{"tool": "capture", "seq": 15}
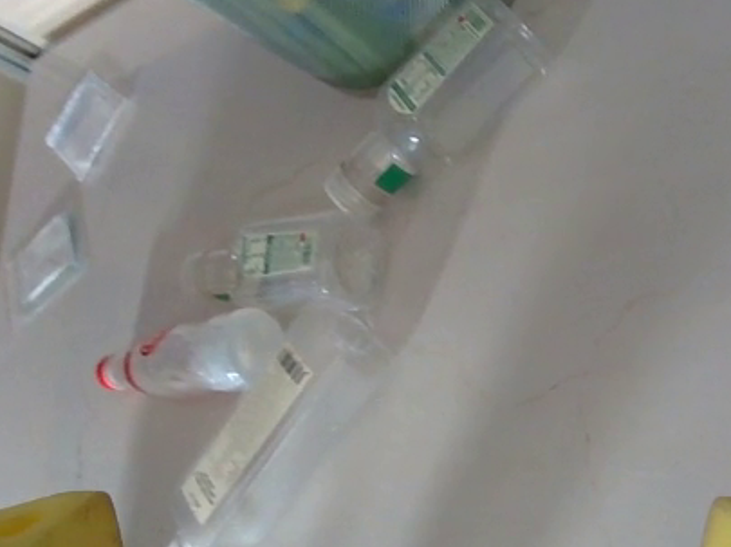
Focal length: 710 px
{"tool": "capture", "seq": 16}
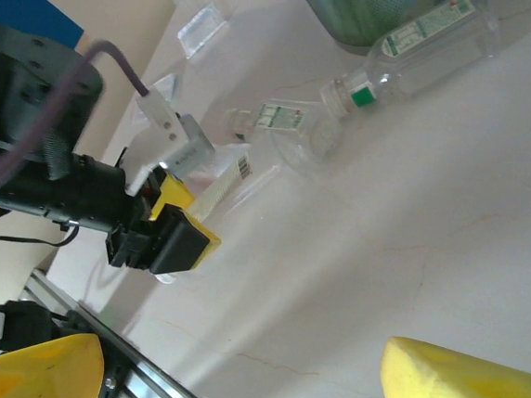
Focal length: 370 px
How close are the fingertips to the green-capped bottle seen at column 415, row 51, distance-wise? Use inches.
13.9
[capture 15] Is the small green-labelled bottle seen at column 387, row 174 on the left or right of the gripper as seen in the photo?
left
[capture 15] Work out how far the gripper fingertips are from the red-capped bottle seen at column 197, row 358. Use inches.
16.3
